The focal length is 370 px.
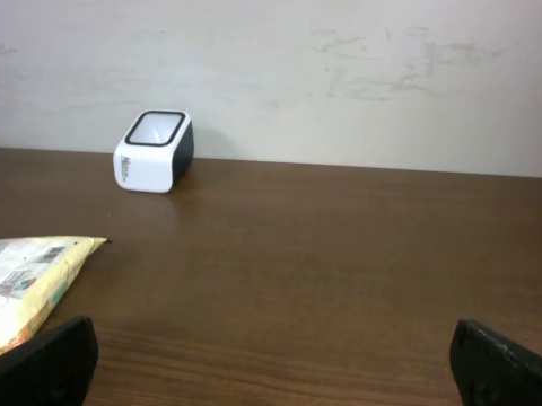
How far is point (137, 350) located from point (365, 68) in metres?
0.48

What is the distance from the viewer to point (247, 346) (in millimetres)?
300

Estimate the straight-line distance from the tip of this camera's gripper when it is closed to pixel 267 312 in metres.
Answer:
0.25

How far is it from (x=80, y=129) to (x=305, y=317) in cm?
55.7

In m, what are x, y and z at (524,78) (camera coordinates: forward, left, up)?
(0.521, -0.365, 0.180)

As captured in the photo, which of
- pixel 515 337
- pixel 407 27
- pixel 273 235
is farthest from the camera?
pixel 407 27

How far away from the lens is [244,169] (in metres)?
0.61

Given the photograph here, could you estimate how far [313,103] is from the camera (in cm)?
58.1

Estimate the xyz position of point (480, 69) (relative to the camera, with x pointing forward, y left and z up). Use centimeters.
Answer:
(52.4, -30.3, 19.4)

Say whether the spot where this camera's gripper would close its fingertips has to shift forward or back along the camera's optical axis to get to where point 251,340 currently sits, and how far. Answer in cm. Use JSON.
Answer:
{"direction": "forward", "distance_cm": 21.2}

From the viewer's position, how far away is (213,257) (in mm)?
404

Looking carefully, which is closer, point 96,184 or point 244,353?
point 244,353

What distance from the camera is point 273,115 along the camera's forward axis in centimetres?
60.1

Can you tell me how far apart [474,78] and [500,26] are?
0.234 ft

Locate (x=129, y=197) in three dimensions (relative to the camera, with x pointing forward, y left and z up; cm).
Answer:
(52.3, 20.2, 0.7)

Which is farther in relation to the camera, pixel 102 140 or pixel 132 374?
pixel 102 140

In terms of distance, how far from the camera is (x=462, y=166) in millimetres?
596

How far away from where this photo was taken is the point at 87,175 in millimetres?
591

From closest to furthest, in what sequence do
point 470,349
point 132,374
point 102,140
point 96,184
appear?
point 470,349
point 132,374
point 96,184
point 102,140

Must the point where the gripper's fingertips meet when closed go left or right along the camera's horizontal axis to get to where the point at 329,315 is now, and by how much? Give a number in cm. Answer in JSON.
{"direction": "right", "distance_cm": 5.2}

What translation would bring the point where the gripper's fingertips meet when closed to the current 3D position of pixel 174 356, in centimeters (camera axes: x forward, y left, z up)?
(19.6, 7.7, -8.8)

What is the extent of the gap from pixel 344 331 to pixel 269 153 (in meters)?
0.38

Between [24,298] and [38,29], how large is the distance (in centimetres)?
49.3

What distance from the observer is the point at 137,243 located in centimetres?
42.8

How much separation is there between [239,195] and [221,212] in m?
0.05

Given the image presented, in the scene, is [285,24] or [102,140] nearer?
[285,24]

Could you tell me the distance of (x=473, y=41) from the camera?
0.51m
